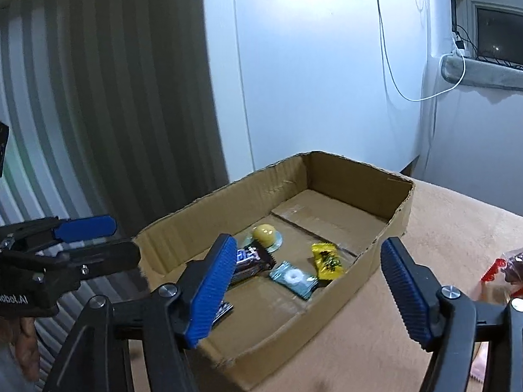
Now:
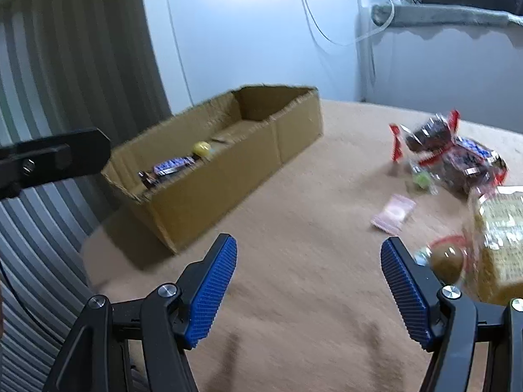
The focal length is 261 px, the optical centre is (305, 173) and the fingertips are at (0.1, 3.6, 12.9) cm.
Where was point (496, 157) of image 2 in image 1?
out of view
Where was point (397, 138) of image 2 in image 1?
[497, 267]
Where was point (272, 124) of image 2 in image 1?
[375, 244]
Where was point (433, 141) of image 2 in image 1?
out of view
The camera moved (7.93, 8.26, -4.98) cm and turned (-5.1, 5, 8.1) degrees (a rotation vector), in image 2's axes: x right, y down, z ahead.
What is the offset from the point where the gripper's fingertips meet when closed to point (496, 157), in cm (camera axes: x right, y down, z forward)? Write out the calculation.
Match in image 1: out of view, so can't triangulate
Estimated depth ~ 21.9 cm
Right of the camera ~ 20.0 cm
Down from the camera ~ -1.7 cm
From the fingertips = (right, down, depth) - fingertips = (20.0, -1.7, 21.9) - (0.1, 3.6, 12.9) = (19.9, -5.3, 9.0) cm
Is that point where the fingertips would close? no
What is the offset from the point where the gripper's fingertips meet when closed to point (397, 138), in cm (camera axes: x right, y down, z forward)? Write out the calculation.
Match in image 1: (497, 267)
Lens distortion: too large to triangulate
Estimated depth ~ 26.3 cm
Right of the camera ~ 9.8 cm
Down from the camera ~ -3.8 cm
From the fingertips = (right, down, depth) - fingertips = (9.8, -3.8, 26.3) - (0.1, 3.6, 12.9) = (9.7, -7.4, 13.4) cm
Is that point where the fingertips would close? no
